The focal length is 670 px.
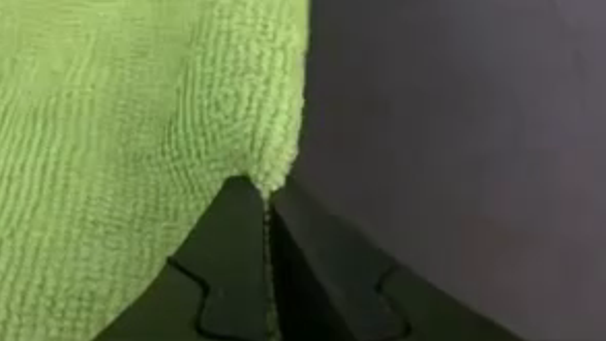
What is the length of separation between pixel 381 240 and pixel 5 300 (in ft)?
0.327

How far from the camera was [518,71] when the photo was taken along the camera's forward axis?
20.9cm

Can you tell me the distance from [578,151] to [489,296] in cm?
5.4

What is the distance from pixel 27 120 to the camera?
0.423 feet

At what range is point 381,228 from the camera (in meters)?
0.185

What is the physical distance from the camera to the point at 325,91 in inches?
7.15

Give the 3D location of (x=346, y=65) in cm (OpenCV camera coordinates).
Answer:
(1.1, -2.9, 18.5)

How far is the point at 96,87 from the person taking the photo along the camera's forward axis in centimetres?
13.2

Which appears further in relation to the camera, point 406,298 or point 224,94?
point 224,94

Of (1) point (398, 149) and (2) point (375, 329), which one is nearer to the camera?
(2) point (375, 329)

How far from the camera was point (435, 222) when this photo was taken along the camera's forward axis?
19.2cm

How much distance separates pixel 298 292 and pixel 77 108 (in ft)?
0.233

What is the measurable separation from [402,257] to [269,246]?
102 mm

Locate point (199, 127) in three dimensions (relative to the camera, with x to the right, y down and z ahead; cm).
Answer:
(-1.9, -0.8, 11.9)

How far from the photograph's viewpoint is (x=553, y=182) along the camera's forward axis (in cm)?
21.1

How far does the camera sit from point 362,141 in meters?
0.185

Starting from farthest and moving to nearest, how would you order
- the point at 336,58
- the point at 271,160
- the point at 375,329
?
the point at 336,58 → the point at 271,160 → the point at 375,329

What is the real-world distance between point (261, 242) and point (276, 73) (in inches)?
1.76

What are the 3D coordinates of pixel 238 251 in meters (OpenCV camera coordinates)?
(-0.008, 0.009, 0.079)

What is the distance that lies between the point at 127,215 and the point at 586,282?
14.7 cm

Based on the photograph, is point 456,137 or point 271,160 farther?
point 456,137

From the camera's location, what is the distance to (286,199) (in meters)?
0.098

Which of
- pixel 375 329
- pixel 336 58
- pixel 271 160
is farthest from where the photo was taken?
pixel 336 58
